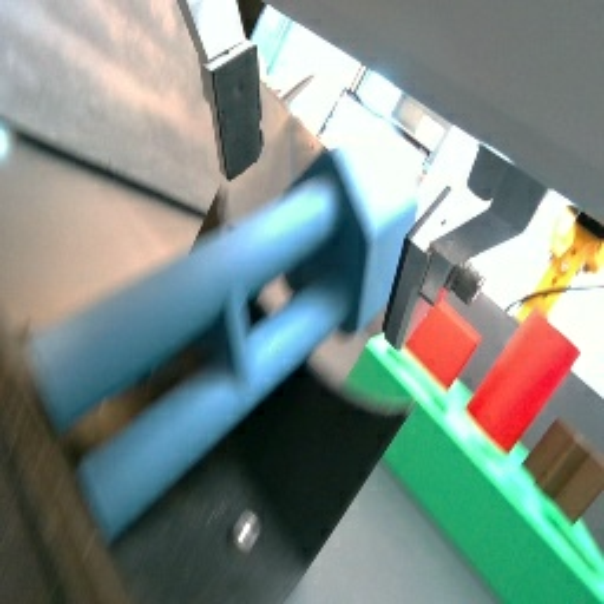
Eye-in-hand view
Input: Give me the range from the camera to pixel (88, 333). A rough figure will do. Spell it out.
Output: nine centimetres
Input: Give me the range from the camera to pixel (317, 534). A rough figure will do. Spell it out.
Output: fifteen centimetres
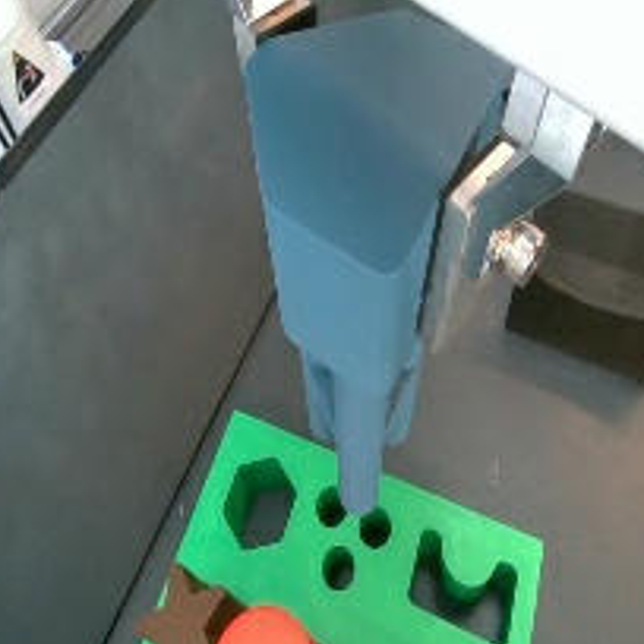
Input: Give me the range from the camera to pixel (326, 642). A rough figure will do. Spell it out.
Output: thirty-one centimetres
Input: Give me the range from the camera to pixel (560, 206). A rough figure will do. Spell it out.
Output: forty-five centimetres
